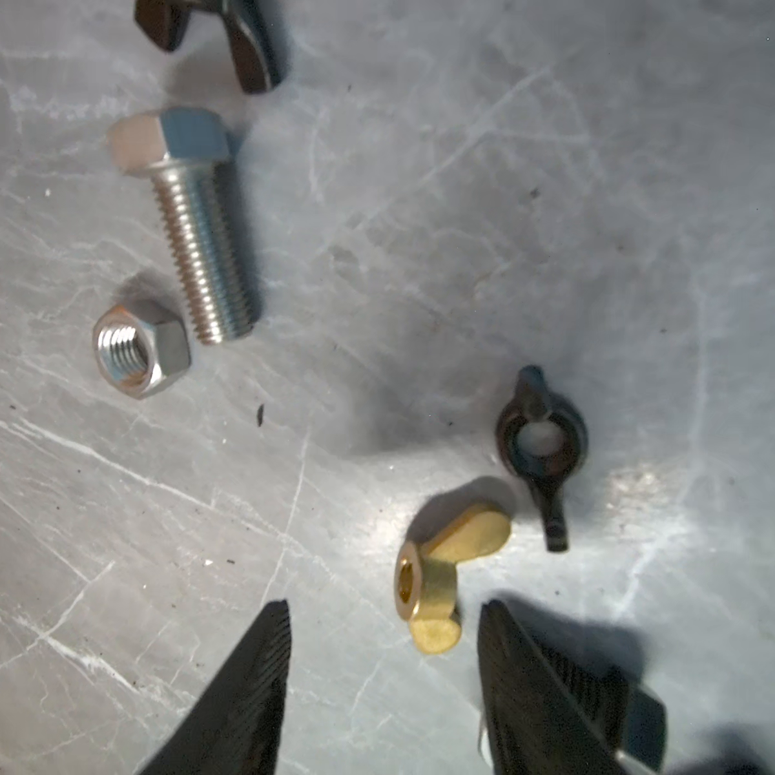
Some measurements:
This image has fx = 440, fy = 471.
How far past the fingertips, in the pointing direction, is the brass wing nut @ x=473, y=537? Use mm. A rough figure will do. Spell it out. Twenty millimetres.
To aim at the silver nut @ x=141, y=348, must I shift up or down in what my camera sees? Up.
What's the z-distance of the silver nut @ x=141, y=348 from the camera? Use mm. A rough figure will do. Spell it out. One hundred twenty-three millimetres.
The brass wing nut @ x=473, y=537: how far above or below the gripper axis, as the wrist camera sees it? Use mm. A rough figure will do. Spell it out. Four millimetres up.
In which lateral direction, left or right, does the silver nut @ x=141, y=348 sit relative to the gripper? Left.
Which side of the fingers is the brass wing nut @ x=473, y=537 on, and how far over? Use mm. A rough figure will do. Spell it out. Twenty-four millimetres to the right.
